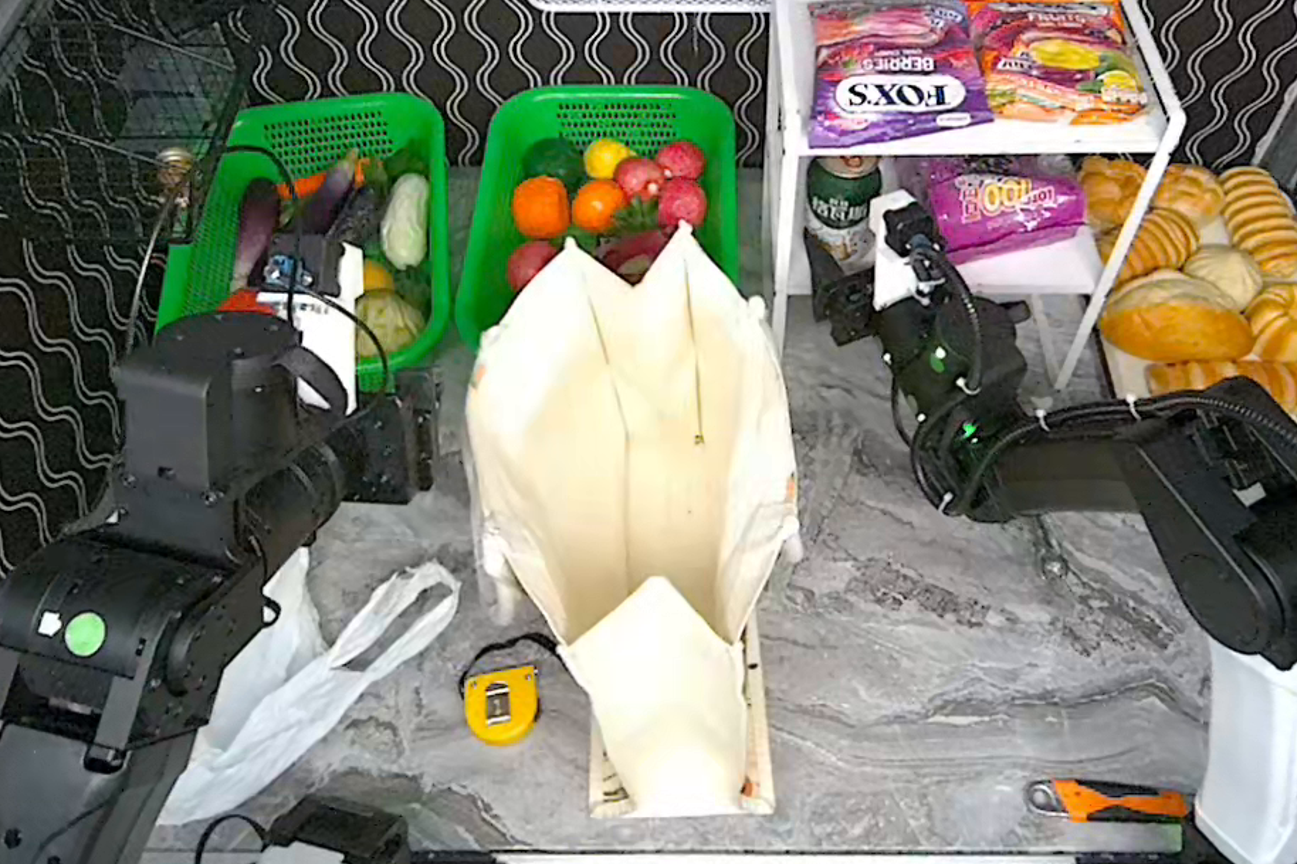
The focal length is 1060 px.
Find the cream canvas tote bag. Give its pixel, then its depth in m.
(629, 454), 0.989 m
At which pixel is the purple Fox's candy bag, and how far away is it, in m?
(874, 68), 0.795 m
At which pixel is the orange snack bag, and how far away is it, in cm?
(1069, 60), 80.0 cm
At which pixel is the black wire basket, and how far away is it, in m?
(104, 95), 0.953 m
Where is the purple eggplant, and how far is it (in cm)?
(263, 206), 116.3 cm
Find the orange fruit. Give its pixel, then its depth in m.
(542, 207), 1.128 m
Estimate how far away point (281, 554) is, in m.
0.48
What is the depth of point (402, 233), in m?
1.11
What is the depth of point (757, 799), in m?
0.81
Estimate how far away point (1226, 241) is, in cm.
115.4
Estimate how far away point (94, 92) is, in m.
0.95
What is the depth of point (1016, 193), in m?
0.90
